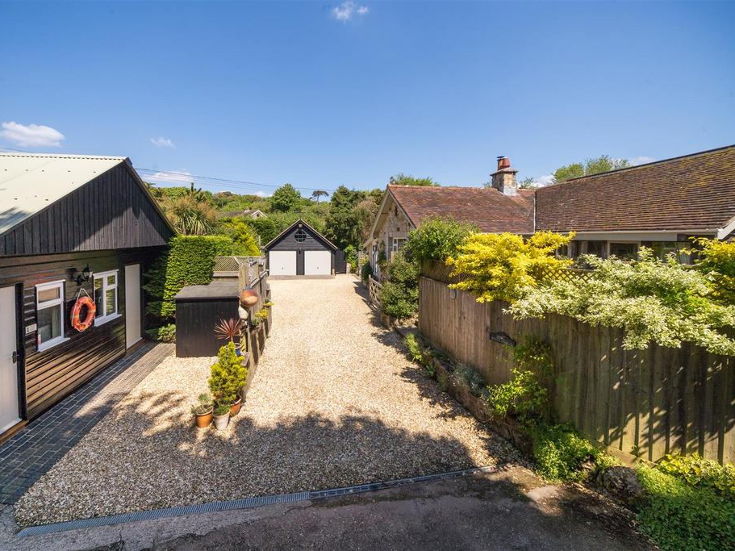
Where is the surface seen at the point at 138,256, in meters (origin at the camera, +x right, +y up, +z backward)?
(-6.88, 0.55, -10.38)

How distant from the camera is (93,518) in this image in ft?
13.1

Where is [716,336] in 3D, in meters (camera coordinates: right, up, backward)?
(3.47, -0.61, -3.72)

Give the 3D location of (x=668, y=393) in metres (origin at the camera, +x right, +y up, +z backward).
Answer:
(3.54, -1.39, -4.38)

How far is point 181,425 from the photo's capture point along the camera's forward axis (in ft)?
20.1

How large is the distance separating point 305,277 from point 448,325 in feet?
70.8

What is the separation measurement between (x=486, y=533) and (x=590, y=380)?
248cm

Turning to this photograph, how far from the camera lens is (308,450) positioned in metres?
5.52

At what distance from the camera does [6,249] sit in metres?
4.72

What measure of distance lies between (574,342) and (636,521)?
6.86ft

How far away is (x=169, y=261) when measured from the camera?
10741 millimetres

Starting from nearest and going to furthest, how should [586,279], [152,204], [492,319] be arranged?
[586,279], [492,319], [152,204]

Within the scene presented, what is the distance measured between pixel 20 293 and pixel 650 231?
14828 millimetres

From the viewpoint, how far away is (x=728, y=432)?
405 cm

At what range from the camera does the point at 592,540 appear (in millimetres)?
3744

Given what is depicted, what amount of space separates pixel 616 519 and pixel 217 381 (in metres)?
5.94

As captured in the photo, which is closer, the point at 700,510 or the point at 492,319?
the point at 700,510

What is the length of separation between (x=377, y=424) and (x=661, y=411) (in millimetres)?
3987

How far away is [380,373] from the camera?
8717mm

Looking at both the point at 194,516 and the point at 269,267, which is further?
the point at 269,267

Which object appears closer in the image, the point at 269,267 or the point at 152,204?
the point at 152,204

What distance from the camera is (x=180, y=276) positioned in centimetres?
1082

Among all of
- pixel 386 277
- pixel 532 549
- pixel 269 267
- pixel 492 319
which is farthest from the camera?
pixel 269 267
